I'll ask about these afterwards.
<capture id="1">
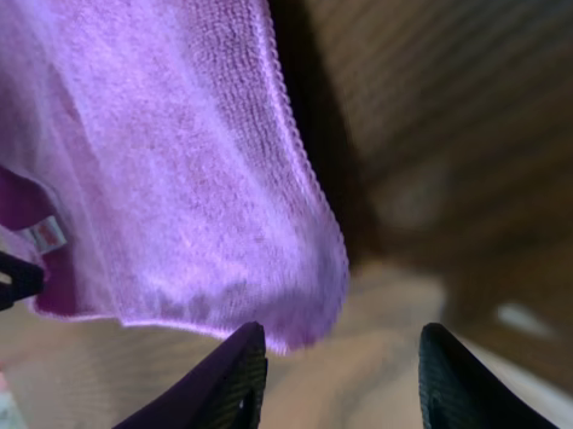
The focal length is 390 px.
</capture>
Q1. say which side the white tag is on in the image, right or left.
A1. Left

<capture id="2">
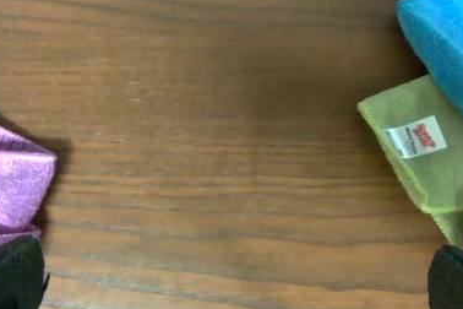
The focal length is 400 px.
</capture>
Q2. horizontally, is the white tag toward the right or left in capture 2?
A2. Right

